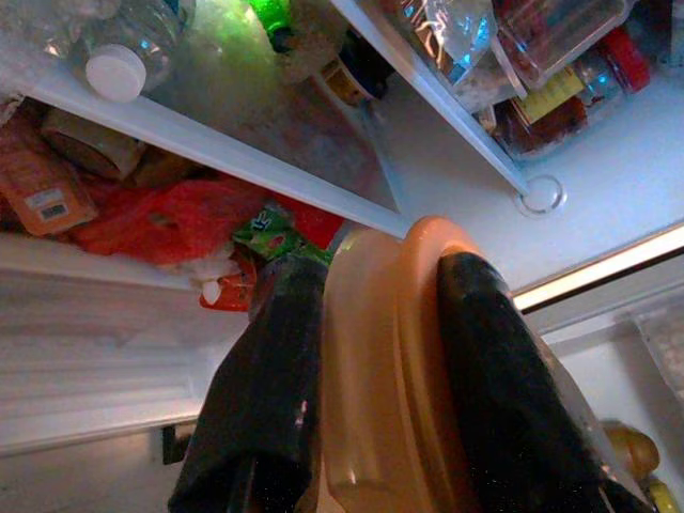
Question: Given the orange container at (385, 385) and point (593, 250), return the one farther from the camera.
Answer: I'd go with point (593, 250).

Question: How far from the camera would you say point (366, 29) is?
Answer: Maybe 25.8 cm.

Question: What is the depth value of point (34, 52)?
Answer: Roughly 21.9 cm from the viewpoint.

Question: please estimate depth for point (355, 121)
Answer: Roughly 66.6 cm from the viewpoint.

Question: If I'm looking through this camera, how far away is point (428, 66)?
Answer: Around 33.1 cm.

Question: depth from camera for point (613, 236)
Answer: About 49.2 cm.

